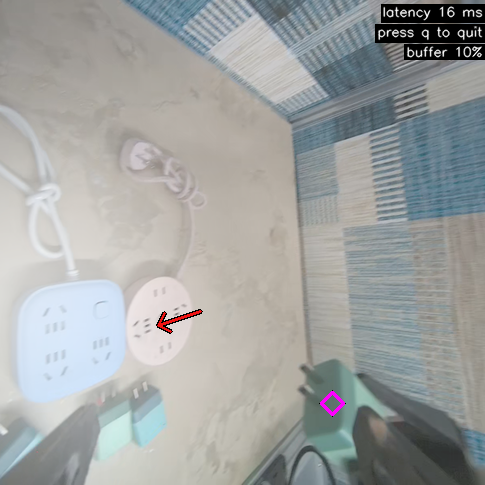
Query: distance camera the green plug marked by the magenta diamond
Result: 14.5 centimetres
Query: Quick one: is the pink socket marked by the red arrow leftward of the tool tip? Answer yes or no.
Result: Yes
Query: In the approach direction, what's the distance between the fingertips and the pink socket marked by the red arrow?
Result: 19.5 centimetres
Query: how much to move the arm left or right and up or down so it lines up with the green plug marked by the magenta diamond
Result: Right: 5.8 centimetres; down: 5.3 centimetres
